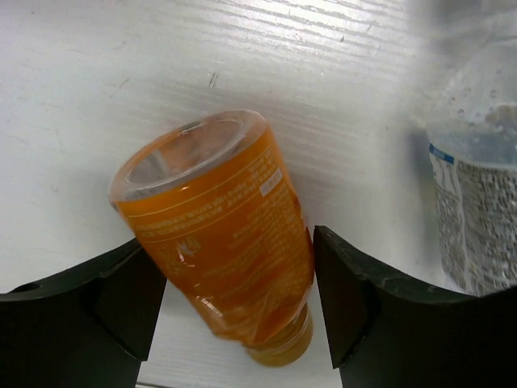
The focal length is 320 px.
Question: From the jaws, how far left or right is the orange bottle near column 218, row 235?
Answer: Left: 0.5 cm

